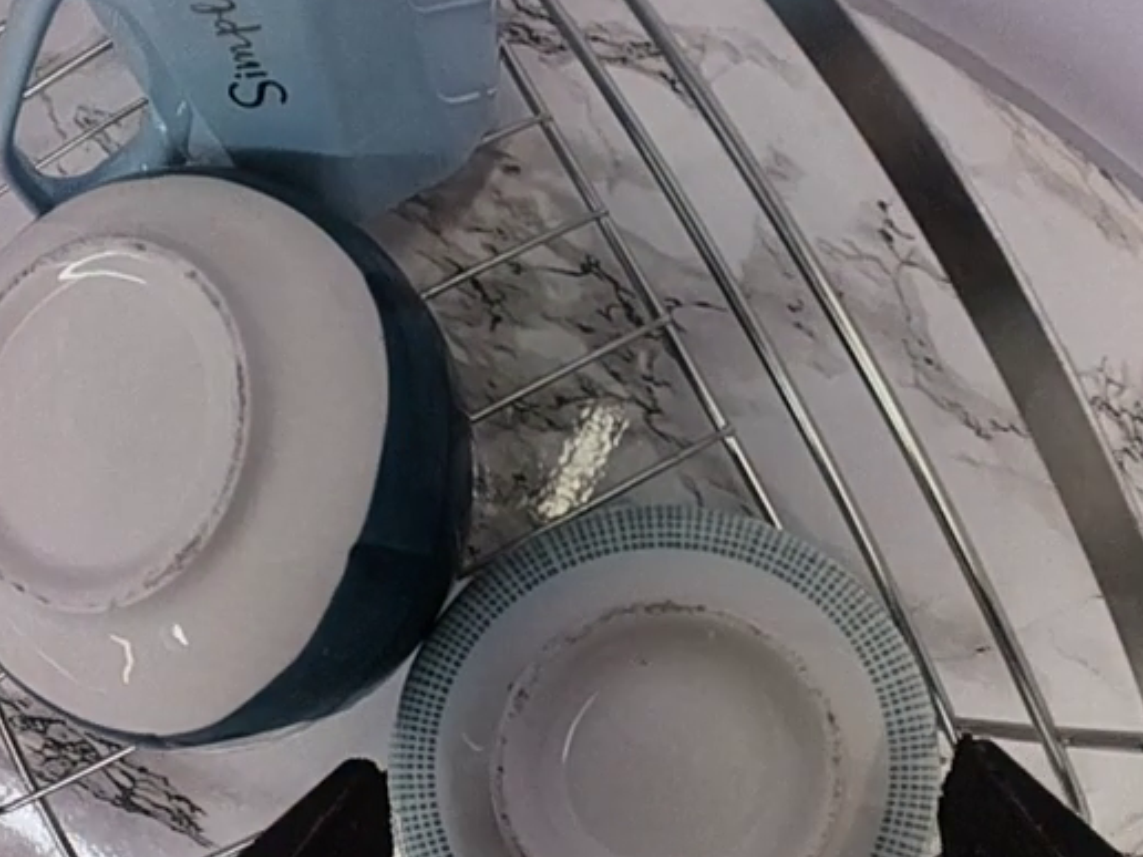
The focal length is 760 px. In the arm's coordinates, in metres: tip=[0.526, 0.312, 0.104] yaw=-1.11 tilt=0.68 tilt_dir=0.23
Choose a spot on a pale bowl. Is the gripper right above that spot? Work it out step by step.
Pale bowl: pixel (670, 734)
Spot straight below the gripper: (660, 802)
Error right in the image: about 0.001 m
Error up in the image: about 0.009 m
Image right, in the arm's axes = (cos(yaw), sin(yaw)) = (cos(-1.11), sin(-1.11)) = (0.445, -0.896)
Image up, in the arm's axes = (-sin(yaw), cos(yaw)) = (0.896, 0.445)
Move = error right * image right + error up * image up = 0.001 * (0.445, -0.896) + 0.009 * (0.896, 0.445) = (0.009, 0.003) m
New position = tip + move = (0.526, 0.312) + (0.009, 0.003) = (0.535, 0.315) m
Length of the move = sqrt(0.009^2 + 0.003^2) = 0.009 m
Lined up (within 0.02 m)? 0.009 < 0.02, so yes
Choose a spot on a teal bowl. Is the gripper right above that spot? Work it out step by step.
Teal bowl: pixel (187, 457)
Spot straight below the gripper: (660, 802)
Error right in the image: about -0.065 m
Error up in the image: about 0.045 m
Image right, in the arm's axes = (cos(yaw), sin(yaw)) = (cos(-1.11), sin(-1.11)) = (0.445, -0.896)
Image up, in the arm's axes = (-sin(yaw), cos(yaw)) = (0.896, 0.445)
Move = error right * image right + error up * image up = -0.065 * (0.445, -0.896) + 0.045 * (0.896, 0.445) = (0.011, 0.078) m
New position = tip + move = (0.526, 0.312) + (0.011, 0.078) = (0.537, 0.390) m
Length of the move = sqrt(0.011^2 + 0.078^2) = 0.079 m
Lined up (within 0.02 m)? 0.079 >= 0.02, so no
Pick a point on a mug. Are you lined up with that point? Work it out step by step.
Mug: pixel (297, 25)
Spot straight below the gripper: (660, 802)
Error right in the image: about -0.056 m
Error up in the image: about 0.110 m
Image right, in the arm's axes = (cos(yaw), sin(yaw)) = (cos(-1.11), sin(-1.11)) = (0.445, -0.896)
Image up, in the arm's axes = (-sin(yaw), cos(yaw)) = (0.896, 0.445)
Move = error right * image right + error up * image up = -0.056 * (0.445, -0.896) + 0.110 * (0.896, 0.445) = (0.074, 0.099) m
New position = tip + move = (0.526, 0.312) + (0.074, 0.099) = (0.600, 0.411) m
Length of the move = sqrt(0.074^2 + 0.099^2) = 0.124 m
Lined up (within 0.02 m)? 0.124 >= 0.02, so no
